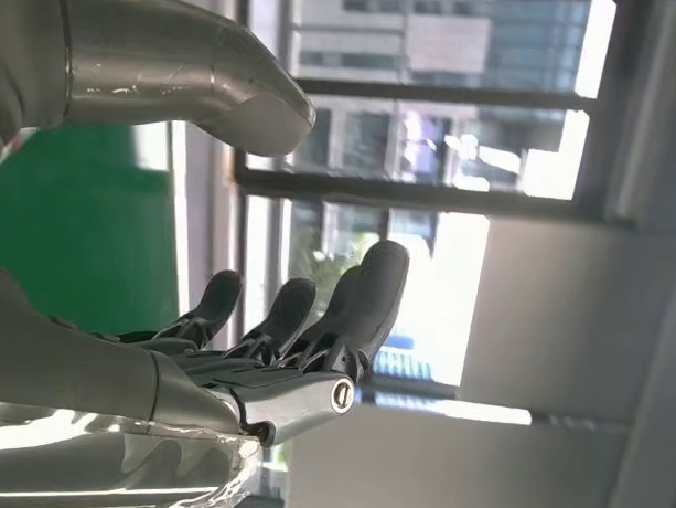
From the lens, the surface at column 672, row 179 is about 2.47 m away.
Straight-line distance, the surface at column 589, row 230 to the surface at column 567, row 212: 0.14 m.
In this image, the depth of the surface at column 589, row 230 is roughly 2.61 m.
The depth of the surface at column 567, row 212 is 2.65 m.
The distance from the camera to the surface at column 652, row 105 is 2.46 m.
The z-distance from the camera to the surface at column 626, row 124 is 2.51 m.
